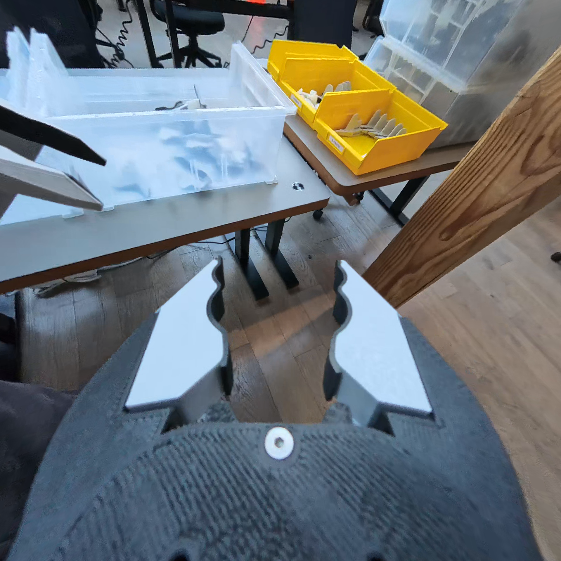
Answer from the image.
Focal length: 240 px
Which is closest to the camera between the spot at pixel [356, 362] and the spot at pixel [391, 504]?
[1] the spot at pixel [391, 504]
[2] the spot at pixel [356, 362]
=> [1] the spot at pixel [391, 504]
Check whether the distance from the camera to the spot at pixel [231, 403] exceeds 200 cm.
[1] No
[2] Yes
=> [1] No
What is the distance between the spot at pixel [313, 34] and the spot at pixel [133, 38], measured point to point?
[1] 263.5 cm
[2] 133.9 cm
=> [1] 263.5 cm
